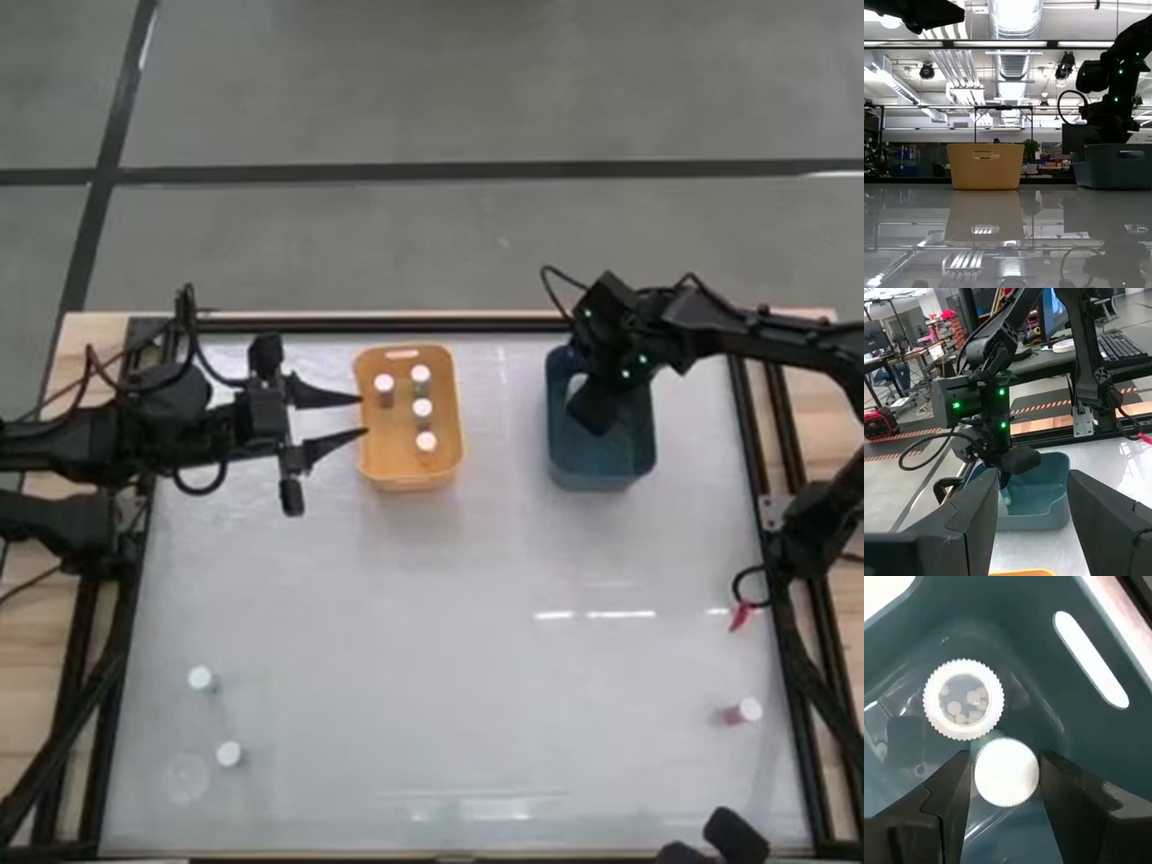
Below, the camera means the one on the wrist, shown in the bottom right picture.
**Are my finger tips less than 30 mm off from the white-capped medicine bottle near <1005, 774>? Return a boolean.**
True

